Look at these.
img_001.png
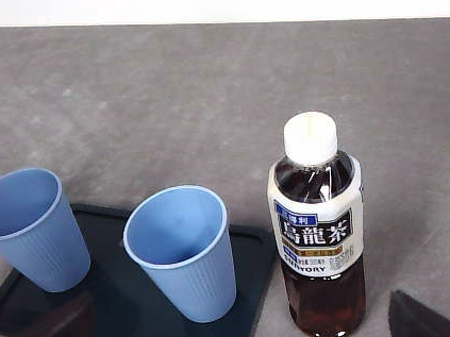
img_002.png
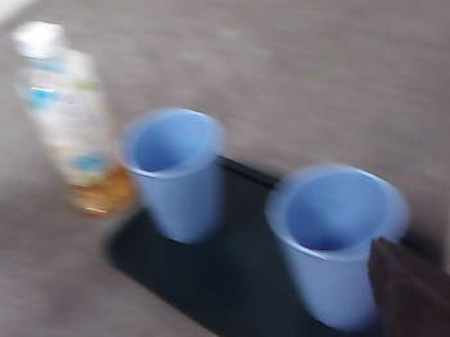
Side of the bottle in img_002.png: left.
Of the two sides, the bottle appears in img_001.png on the right.
